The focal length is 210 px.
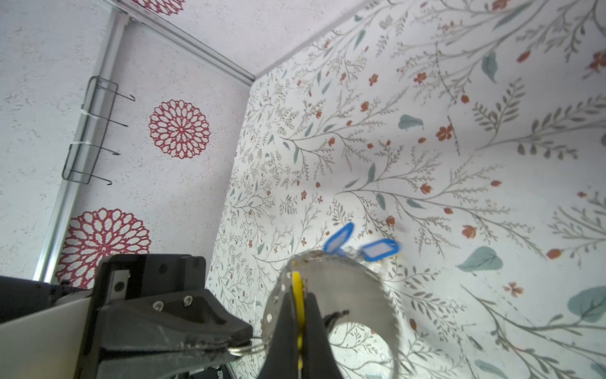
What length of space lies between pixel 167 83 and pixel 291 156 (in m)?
0.481

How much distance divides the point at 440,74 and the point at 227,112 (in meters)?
0.668

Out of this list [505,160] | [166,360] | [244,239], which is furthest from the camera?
[244,239]

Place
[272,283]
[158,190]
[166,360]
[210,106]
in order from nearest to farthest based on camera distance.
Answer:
[166,360]
[272,283]
[158,190]
[210,106]

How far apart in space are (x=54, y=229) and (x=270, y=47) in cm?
69.0

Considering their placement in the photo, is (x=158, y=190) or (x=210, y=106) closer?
(x=158, y=190)

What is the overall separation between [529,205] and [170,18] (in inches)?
32.17

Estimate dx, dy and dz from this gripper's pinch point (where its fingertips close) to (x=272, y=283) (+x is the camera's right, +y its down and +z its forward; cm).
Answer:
(-5.6, 13.3, 32.2)

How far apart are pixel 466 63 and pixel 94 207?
2.685 feet

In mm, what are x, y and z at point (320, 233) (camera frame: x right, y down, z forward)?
(31, 75, 347)

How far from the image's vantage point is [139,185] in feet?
2.012

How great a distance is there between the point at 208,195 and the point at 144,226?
0.648 feet

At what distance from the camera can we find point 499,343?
0.563 feet

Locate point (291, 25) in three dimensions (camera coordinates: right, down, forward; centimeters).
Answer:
(-2.4, -35.9, 51.2)

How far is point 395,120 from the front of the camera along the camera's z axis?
285 mm

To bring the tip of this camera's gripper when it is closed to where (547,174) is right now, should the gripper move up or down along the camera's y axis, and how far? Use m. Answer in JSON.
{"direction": "up", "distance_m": 0.058}

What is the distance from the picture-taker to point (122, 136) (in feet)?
1.912

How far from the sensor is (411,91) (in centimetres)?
27.5

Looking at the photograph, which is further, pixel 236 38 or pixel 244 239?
pixel 236 38

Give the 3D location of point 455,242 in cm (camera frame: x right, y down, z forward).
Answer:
(15.1, 5.3, 20.7)

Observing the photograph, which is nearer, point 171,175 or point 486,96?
point 486,96

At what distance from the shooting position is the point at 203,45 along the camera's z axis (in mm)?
659

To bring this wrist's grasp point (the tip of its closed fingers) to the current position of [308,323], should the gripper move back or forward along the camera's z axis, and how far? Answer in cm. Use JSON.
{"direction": "back", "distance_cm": 2.2}

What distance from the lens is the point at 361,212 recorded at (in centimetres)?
29.4

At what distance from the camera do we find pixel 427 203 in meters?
0.233

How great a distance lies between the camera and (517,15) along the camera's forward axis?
20.6 cm

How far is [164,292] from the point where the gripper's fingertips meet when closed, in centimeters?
12.7
